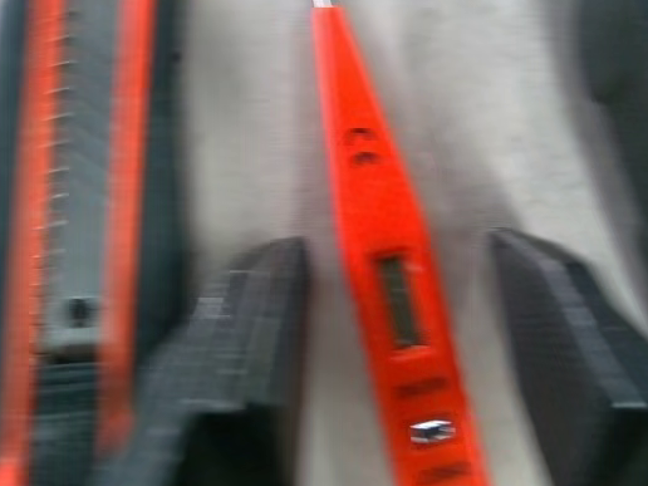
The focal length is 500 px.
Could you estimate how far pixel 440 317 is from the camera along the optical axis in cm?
9.6

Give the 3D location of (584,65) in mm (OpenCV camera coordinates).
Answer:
(56, -38, 102)

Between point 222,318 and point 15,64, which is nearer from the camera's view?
point 222,318

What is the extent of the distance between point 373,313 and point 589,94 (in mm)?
67

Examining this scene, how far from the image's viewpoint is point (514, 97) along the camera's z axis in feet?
0.341

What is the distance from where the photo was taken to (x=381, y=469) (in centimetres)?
9.4

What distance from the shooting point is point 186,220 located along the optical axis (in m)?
0.095

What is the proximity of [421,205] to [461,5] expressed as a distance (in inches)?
1.79

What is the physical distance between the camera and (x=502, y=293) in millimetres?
98

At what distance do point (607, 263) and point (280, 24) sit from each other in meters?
0.085

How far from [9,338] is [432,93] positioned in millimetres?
91

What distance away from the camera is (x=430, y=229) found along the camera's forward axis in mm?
100

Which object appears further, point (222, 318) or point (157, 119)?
point (157, 119)

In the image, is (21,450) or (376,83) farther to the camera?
(376,83)

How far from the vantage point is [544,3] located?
0.105 metres

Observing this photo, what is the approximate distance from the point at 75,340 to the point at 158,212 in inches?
1.01

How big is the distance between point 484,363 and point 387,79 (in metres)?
0.061

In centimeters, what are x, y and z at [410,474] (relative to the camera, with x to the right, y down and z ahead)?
(1.6, 4.3, 9.2)

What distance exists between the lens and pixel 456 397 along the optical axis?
0.306ft

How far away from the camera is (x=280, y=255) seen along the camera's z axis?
0.092m

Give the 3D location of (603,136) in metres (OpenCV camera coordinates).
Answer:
(0.060, -0.023, 0.103)
